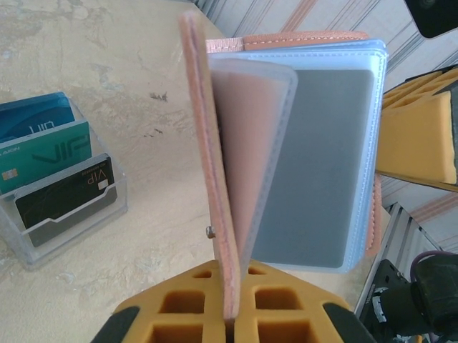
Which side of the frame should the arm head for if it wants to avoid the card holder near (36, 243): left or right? Right.
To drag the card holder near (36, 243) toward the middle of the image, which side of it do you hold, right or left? Right.
